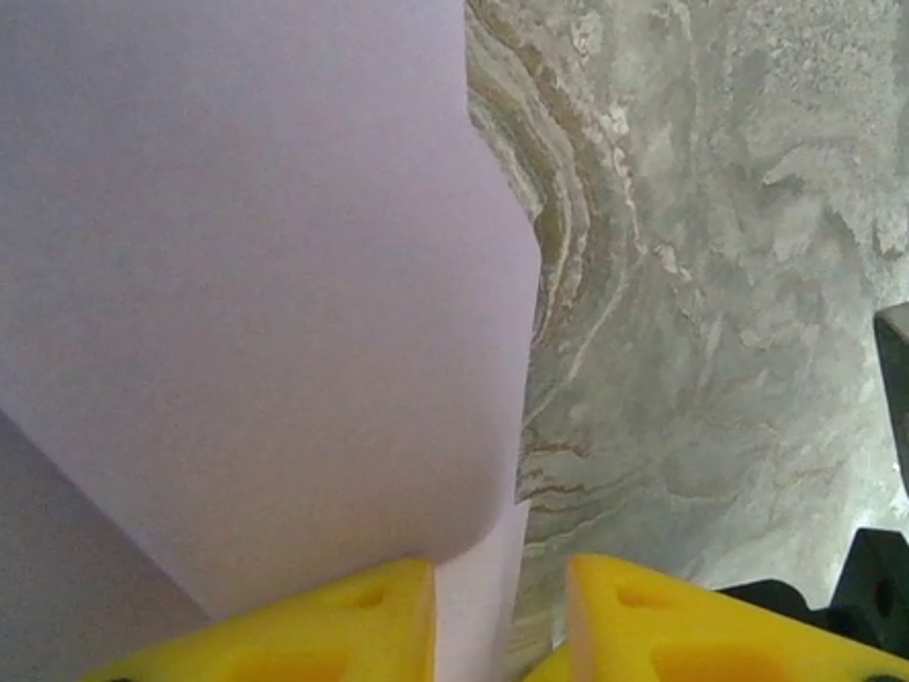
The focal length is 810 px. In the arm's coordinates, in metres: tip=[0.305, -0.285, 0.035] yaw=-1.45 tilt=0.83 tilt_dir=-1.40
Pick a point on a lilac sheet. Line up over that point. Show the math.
Lilac sheet: pixel (168, 175)
Going straight down, the gripper lands at: (397, 533)
Offset right in the image ≈ -0.023 m
Offset up in the image ≈ 0.052 m
Image right, in the arm's axes = (cos(yaw), sin(yaw)) = (cos(-1.45), sin(-1.45)) = (0.121, -0.993)
Image up, in the arm's axes = (-sin(yaw), cos(yaw)) = (0.993, 0.121)
Move = offset right * image right + offset up * image up = -0.023 * (0.121, -0.993) + 0.052 * (0.993, 0.121) = (0.049, 0.029) m
Goal = tip + move = (0.305, -0.285) + (0.049, 0.029) = (0.354, -0.256) m
Length of the move = sqrt(0.049^2 + 0.029^2) = 0.057 m
Lined up to begin with (within 0.02 m)? 0.057 >= 0.02, so no
